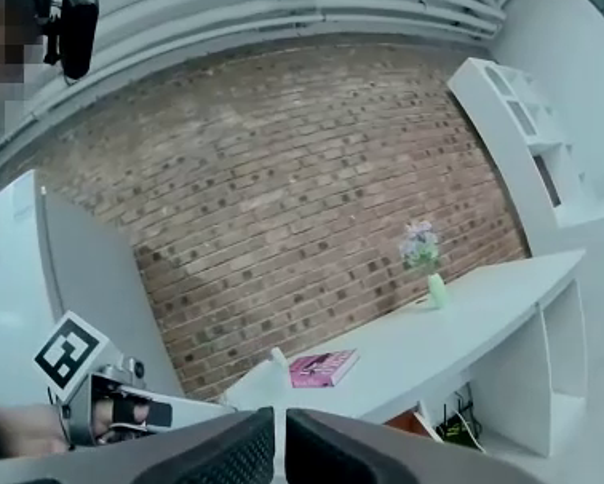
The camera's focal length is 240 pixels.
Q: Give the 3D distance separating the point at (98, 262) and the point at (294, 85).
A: Best guess: 140.8 cm.
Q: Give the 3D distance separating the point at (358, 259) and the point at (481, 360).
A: Best guess: 76.1 cm.
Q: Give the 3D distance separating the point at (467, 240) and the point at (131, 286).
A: Best guess: 176.1 cm.
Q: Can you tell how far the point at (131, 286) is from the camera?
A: 80.4 cm from the camera.
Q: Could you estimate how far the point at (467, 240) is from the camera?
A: The camera is 133.7 cm from the point at (467, 240).
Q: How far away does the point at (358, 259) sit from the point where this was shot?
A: Its depth is about 118.1 cm.
